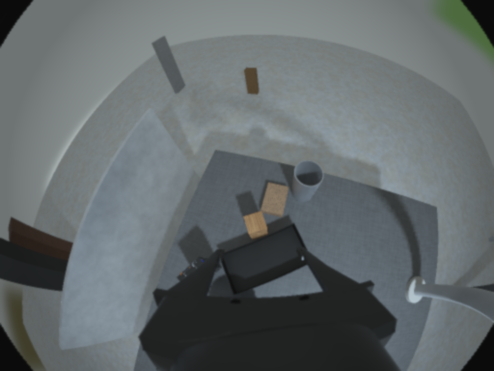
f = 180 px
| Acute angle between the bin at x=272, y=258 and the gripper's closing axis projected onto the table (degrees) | 21 deg |
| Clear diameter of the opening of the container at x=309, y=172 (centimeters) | 7 cm |
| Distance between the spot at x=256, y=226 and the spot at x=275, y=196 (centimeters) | 14 cm |
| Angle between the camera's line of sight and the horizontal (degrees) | 63 deg |
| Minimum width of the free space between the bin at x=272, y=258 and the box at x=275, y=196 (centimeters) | 4 cm |
